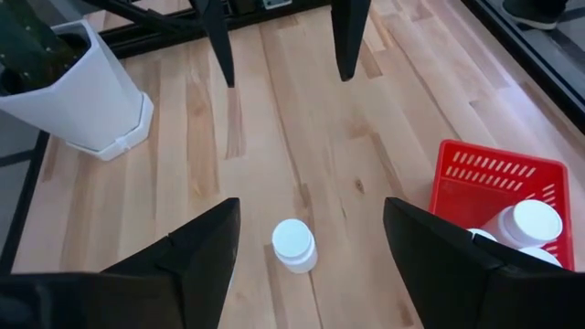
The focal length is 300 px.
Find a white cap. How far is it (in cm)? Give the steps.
Location: (535, 223)
Edges: (517, 239), (550, 206)
Size in pixels = sqrt((550 - 517)^2 + (239 - 206)^2) = 47 px
Physical size ≈ 4.0 cm
Distance from the camera = focal length * physical size / size in pixels = 300 * 4.0 / 47 = 25.5 cm
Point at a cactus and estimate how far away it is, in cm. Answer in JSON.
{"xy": [37, 56], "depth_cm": 32.7}
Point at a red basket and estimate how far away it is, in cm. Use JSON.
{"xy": [488, 178], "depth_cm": 32.7}
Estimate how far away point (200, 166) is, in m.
0.410
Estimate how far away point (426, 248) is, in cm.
8.0
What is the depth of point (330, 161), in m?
0.386
